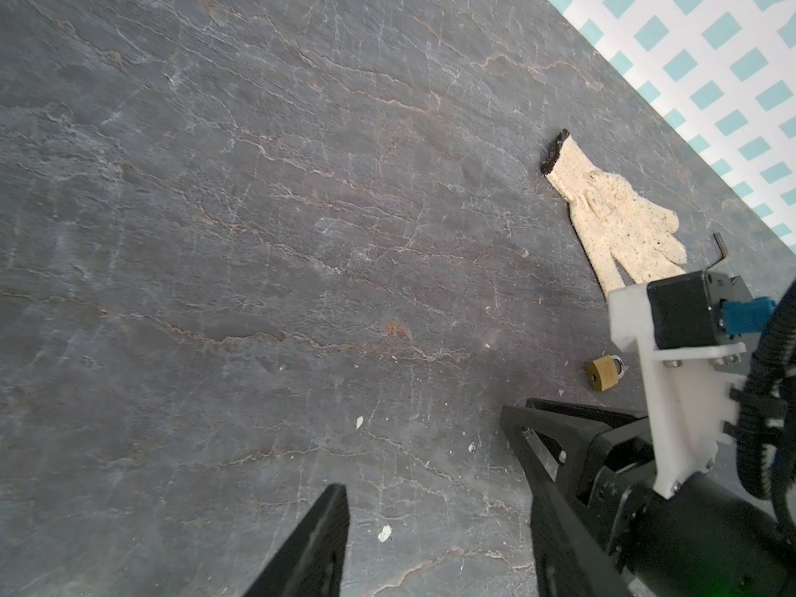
Q: Would the left arm have the shorter reach to the small brass padlock at (x=605, y=370), if arms stood at the photo's left and right edges?
A: no
Q: Would pulling the cream work glove at (x=623, y=226) to the right bring it closer to the centre of the photo?
A: no
